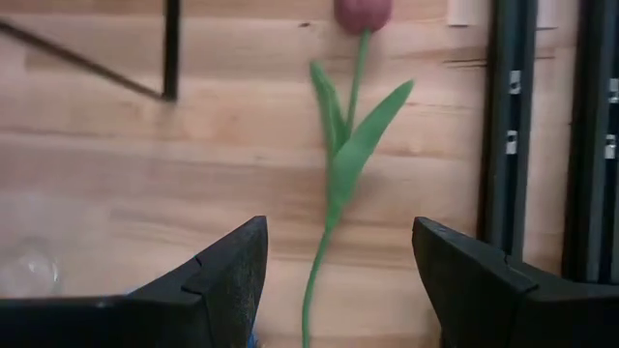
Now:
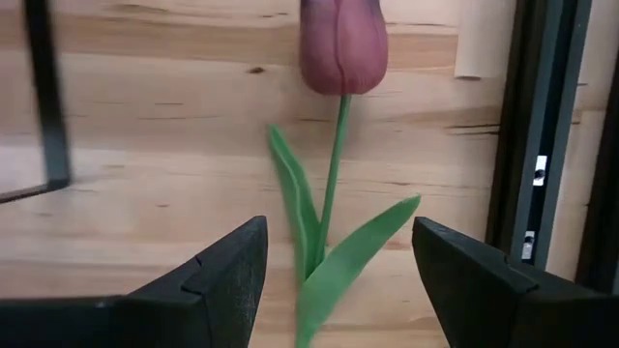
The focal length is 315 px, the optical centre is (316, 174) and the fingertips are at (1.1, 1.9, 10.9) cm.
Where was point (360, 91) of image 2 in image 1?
[374, 25]
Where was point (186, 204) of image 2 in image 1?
[251, 117]
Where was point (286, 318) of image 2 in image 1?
[318, 212]
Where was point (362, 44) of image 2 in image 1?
out of view
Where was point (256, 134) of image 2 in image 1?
[303, 68]
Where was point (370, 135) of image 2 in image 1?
[386, 69]
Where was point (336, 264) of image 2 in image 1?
[355, 145]
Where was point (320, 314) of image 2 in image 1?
[344, 188]
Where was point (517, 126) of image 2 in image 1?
[496, 61]
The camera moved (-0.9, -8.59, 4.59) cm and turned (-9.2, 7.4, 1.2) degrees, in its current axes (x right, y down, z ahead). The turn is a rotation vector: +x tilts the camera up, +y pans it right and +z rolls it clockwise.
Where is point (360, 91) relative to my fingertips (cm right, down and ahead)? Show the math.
In image 1: (374, 25)
Lens distortion: small
Corrected for the turn = (374, 25) rotated by (9.2, -7.4, -1.2) degrees = (332, -41)
Shift in y = -41 - 91 = -132 px
Pixels from centre = -41 - 174 = -215 px
Depth = (focal length * move down - pixels from centre * move ahead) / shift = (315 * (-8.59) - (-215) * 4.59) / (-132) = (-2705.85 - (-986.85)) / (-132) = -1719 / (-132) = 13.0 cm
Right of the camera = (x - centre x) * depth / focal length = (360 - 316) * 13.0 / 315 = 1.8 cm
Down from the camera = (y - centre y) * depth / focal length = (91 - 174) * 13.0 / 315 = -3.4 cm
Offset = (right, down, depth) - fingertips = (1.8, -3.4, 13.0) - (1.1, 1.9, 10.9) = (0.7, -5.3, 2.1) cm
Between the fingers? no
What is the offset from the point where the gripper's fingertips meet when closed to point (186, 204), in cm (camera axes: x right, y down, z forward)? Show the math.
In image 1: (251, 117)
Lens distortion: small
Corrected for the turn = (251, 117) rotated by (9.2, -7.4, -1.2) degrees = (201, 61)
Shift in y = 61 - 204 = -143 px
Pixels from centre = 61 - 174 = -113 px
Depth = (focal length * move down - pixels from centre * move ahead) / shift = (315 * (-8.59) - (-113) * 4.59) / (-143) = (-2705.85 - (-518.67)) / (-143) = -2187.18 / (-143) = 15.3 cm
Right of the camera = (x - centre x) * depth / focal length = (186 - 316) * 15.3 / 315 = -6.3 cm
Down from the camera = (y - centre y) * depth / focal length = (204 - 174) * 15.3 / 315 = 1.5 cm
Offset = (right, down, depth) - fingertips = (-6.3, 1.5, 15.3) - (1.1, 1.9, 10.9) = (-7.4, -0.4, 4.4) cm
Between the fingers? no
